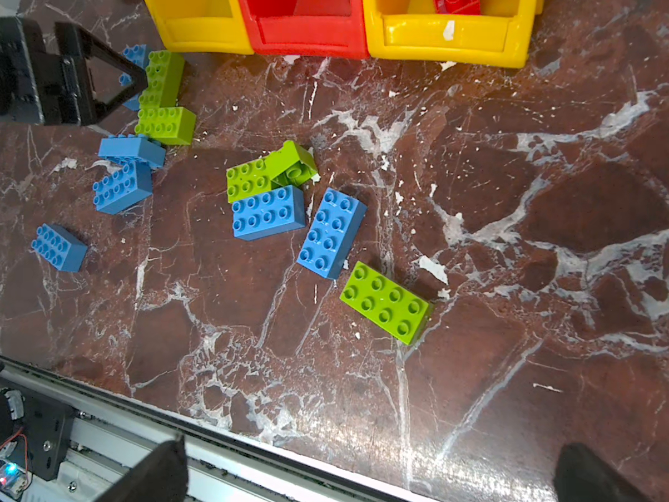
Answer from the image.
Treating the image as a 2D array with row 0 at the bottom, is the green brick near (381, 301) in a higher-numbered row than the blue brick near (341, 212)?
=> No.
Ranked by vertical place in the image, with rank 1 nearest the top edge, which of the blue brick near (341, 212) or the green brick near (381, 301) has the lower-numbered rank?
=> The blue brick.
